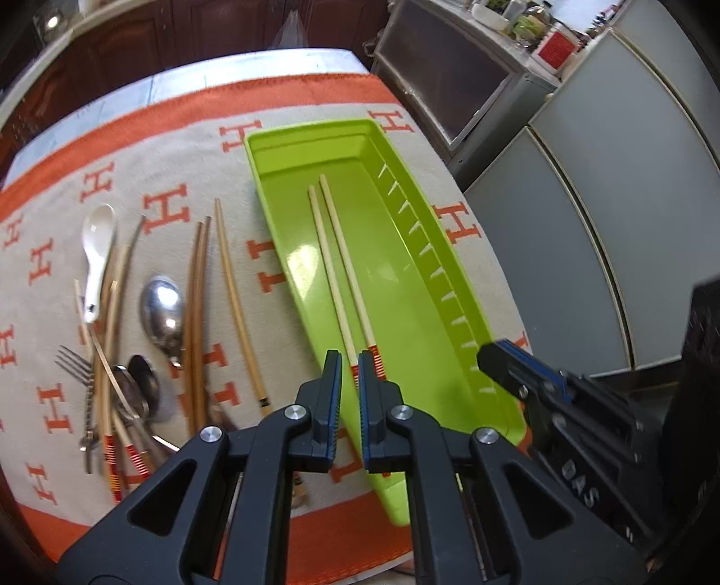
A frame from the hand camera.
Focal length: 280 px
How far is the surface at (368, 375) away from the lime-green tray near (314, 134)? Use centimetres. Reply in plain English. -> In the real scene, the surface at (368, 375) and the lime-green tray near (314, 134) are separated by 20.0 centimeters, point to point.
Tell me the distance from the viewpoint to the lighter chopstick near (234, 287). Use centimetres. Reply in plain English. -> Measured from the camera, the lighter chopstick near (234, 287) is 19.0 centimeters away.
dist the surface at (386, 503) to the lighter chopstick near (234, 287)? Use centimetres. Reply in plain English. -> The real-world distance between the surface at (386, 503) and the lighter chopstick near (234, 287) is approximately 17.9 centimeters.
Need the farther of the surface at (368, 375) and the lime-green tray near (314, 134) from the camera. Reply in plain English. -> In this photo, of the surface at (368, 375) and the lime-green tray near (314, 134), the more distant one is the lime-green tray near (314, 134).
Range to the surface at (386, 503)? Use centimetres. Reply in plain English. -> Looking through the camera, the surface at (386, 503) is about 12.7 centimeters away.
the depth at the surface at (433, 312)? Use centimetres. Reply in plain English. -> The camera depth at the surface at (433, 312) is 22.0 centimeters.
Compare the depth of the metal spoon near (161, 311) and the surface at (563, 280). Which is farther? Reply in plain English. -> Out of the metal spoon near (161, 311) and the surface at (563, 280), the one further from the camera is the surface at (563, 280).
